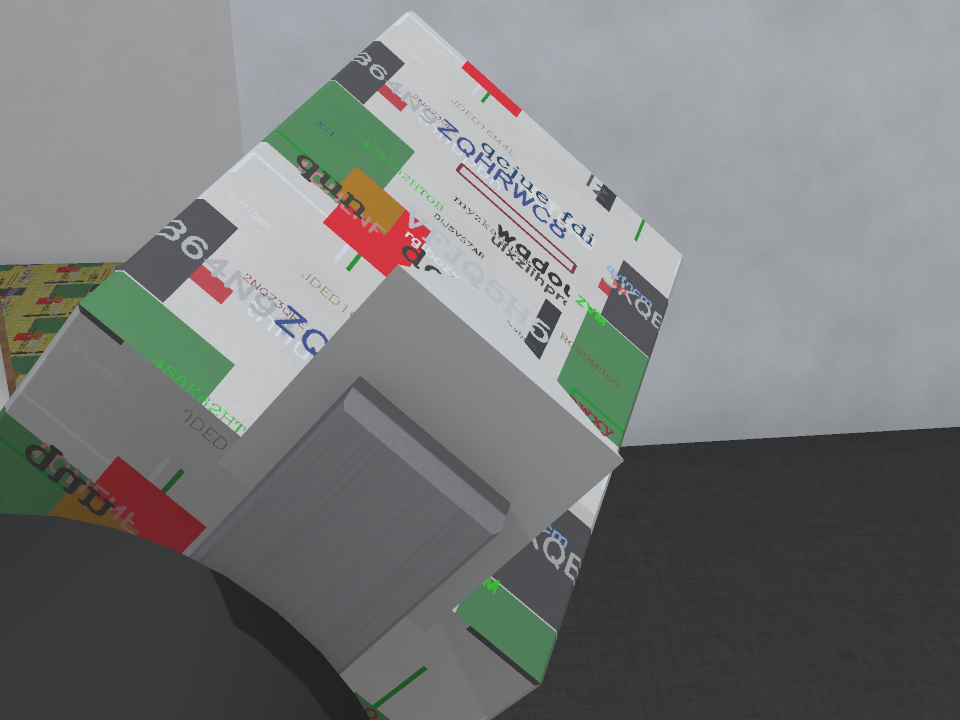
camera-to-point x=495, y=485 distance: 12.7 cm
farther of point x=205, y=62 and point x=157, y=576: point x=205, y=62
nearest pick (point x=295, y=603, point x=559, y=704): point x=295, y=603
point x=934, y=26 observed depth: 70.9 cm
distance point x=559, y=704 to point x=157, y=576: 46.7 cm
